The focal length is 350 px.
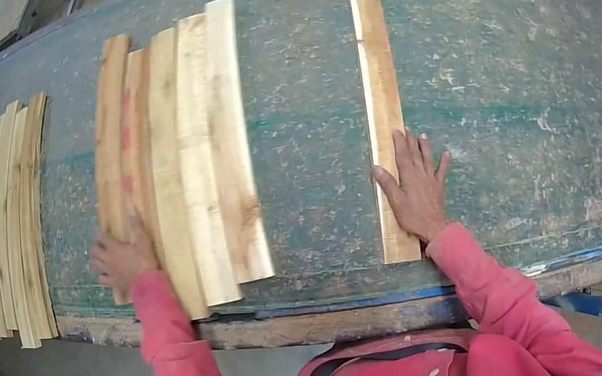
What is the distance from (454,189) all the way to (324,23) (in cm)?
38.2

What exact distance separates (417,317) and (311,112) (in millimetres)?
374

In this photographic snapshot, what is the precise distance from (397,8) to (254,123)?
1.174 feet

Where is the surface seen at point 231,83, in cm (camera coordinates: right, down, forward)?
(-12.1, -17.1, 55.4)

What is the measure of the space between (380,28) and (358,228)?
35.6 centimetres

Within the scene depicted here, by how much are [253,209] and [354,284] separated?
18.8cm

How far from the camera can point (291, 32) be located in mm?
601

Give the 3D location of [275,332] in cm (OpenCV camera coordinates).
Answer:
(-4.6, 22.3, 51.0)

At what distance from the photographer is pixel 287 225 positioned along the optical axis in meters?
0.534

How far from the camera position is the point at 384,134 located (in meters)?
0.524

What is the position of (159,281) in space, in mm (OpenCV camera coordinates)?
(-208, 129, 457)

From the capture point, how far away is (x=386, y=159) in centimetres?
51.4

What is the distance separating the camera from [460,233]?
43.0 centimetres

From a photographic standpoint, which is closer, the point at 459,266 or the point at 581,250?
the point at 459,266

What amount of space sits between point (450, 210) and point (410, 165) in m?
0.106

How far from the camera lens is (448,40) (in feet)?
1.900

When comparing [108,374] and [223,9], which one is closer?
[223,9]

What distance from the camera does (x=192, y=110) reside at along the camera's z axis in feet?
1.812

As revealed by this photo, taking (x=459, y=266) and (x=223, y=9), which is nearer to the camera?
(x=459, y=266)

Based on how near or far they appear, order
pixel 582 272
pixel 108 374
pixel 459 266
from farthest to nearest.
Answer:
1. pixel 108 374
2. pixel 582 272
3. pixel 459 266

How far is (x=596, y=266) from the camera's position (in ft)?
1.539

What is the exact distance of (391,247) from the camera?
0.492 meters

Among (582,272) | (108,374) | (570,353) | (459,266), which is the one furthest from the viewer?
(108,374)
